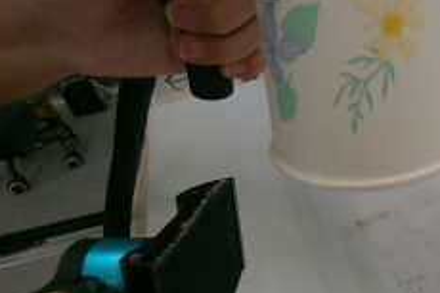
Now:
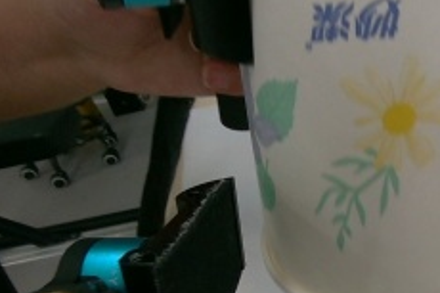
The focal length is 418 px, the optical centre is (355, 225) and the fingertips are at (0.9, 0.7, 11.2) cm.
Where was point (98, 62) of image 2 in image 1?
[66, 46]
